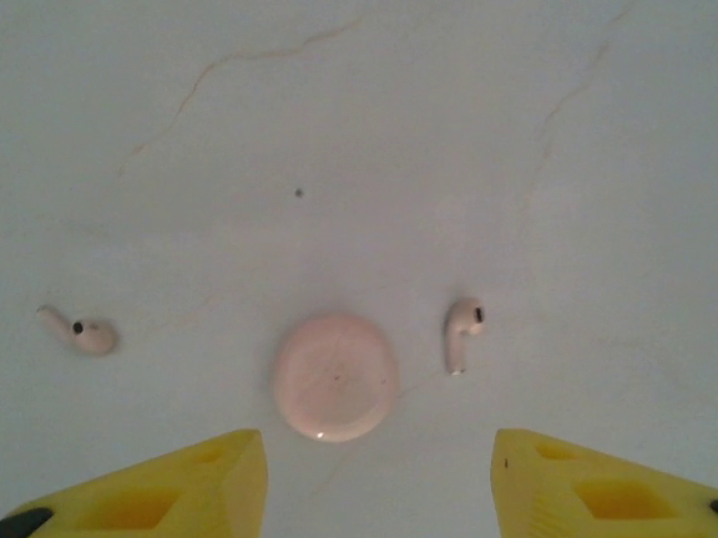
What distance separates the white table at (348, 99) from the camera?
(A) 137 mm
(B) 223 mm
(B) 223 mm
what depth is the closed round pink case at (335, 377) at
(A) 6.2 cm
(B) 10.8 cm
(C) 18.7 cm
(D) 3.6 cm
(C) 18.7 cm
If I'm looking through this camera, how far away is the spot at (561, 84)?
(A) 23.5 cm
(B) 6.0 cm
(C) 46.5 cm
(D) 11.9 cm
(A) 23.5 cm
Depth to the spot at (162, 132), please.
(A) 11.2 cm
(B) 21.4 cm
(B) 21.4 cm
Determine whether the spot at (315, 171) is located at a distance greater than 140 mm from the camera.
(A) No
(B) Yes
(B) Yes
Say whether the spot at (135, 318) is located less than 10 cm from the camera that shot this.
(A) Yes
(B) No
(B) No
